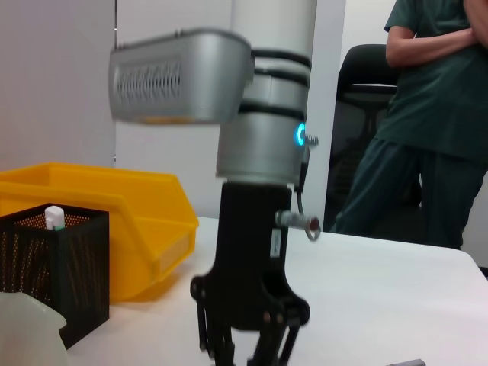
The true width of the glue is 0.015 m.
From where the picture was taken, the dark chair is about 2.319 m away.
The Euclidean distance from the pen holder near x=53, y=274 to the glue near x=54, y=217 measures 0.048 m.
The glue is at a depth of 0.379 m.
